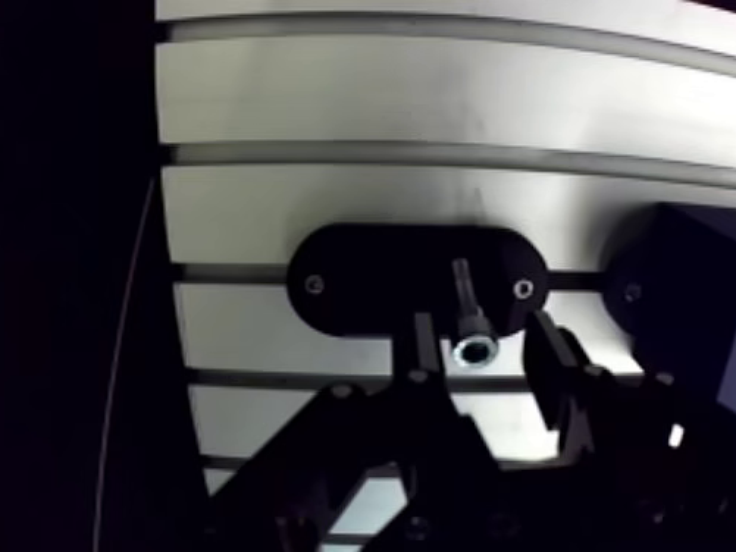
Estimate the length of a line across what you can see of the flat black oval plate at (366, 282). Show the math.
True span ≈ 10.4 cm
Edge pixels: (287, 279), (550, 285)
Apparent span = √((550 − 287)² + (285 − 279)²) = 263 px
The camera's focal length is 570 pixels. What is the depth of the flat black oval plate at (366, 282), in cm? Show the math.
Depth = focal length × true span / apparent span = 570 × 10.4 / 263 = 22.5 cm
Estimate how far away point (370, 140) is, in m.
0.209
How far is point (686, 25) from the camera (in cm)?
19.1
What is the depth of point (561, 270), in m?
0.233
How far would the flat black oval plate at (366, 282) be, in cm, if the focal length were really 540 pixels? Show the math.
Depth = focal length × true span / apparent span = 540 × 10.4 / 263 = 21.4 cm
